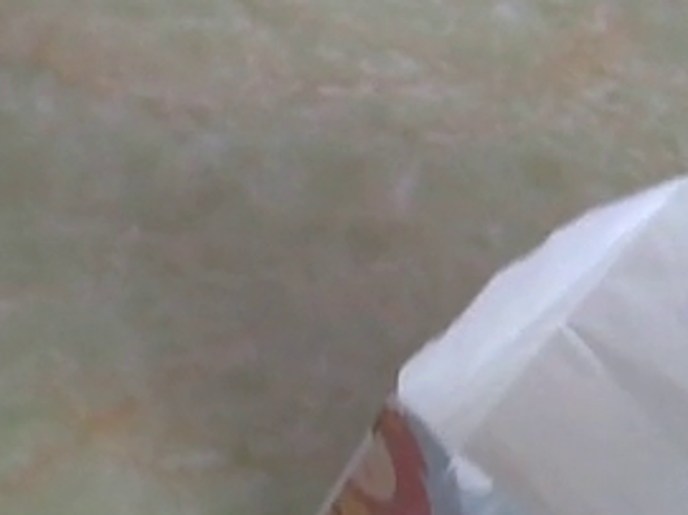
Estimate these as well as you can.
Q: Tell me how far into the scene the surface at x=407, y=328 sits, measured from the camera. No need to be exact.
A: Looks like 21 inches.
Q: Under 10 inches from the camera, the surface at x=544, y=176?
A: no
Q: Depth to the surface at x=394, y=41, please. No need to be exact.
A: It's roughly 25 inches from the lens.
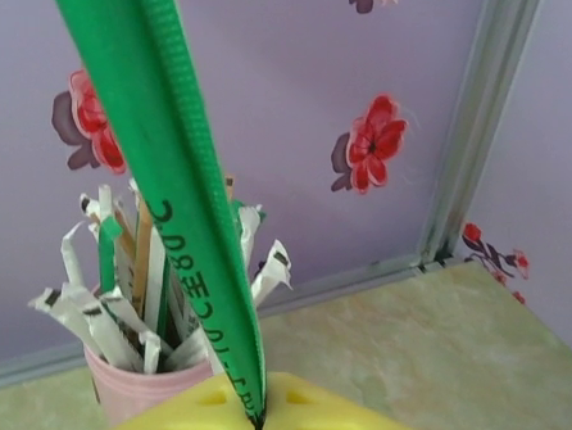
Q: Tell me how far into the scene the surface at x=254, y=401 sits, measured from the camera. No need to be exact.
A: Looks like 3 inches.
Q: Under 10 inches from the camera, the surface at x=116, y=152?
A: no
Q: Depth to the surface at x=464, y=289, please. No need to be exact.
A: It's roughly 23 inches from the lens.
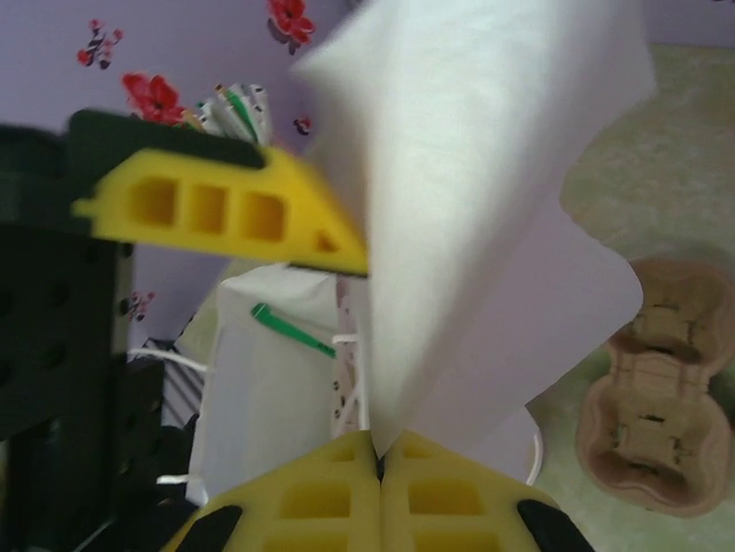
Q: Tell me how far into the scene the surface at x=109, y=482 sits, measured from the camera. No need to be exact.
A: Looks like 6 inches.
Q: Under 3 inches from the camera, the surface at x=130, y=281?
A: no
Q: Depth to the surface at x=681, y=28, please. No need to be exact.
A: It's roughly 21 inches from the lens.
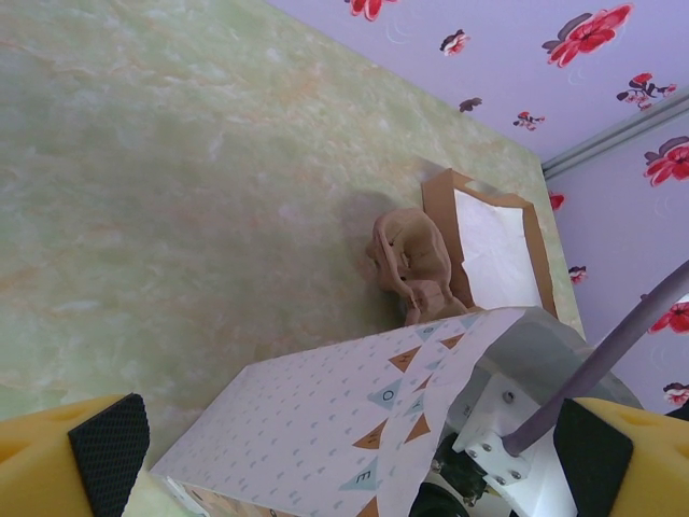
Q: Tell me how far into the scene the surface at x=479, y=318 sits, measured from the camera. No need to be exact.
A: Looks like 7 inches.
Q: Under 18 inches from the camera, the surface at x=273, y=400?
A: yes
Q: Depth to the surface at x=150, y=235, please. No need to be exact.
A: It's roughly 14 inches from the lens.
